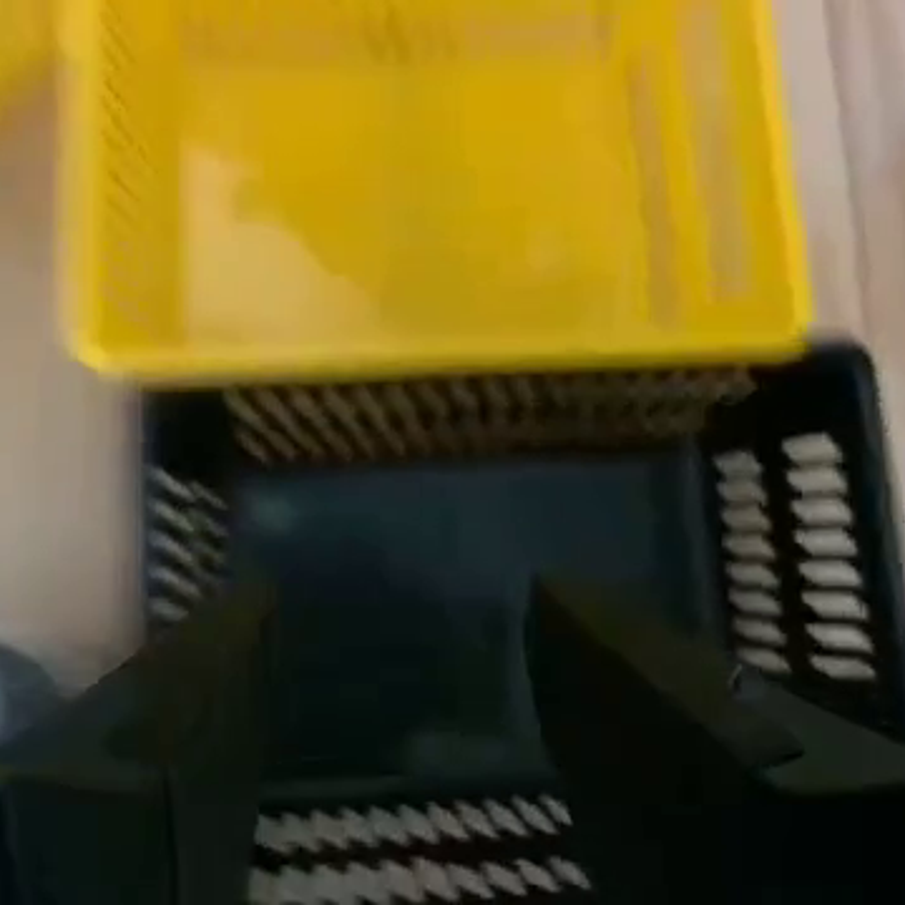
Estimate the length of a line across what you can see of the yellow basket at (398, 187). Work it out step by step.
Physical span ≈ 15.7 cm
Edge pixels: (69, 191), (790, 191)
Span in the image = 790 - 69 = 721 px
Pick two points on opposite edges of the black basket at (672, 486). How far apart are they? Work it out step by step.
Physical span ≈ 15.5 cm
Edge pixels: (146, 602), (899, 552)
Span in the image = √((899 - 146)² + (602 - 552)²) = 755 px
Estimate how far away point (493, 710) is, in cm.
21.2
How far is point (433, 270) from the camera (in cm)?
23.0
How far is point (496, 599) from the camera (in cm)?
21.6
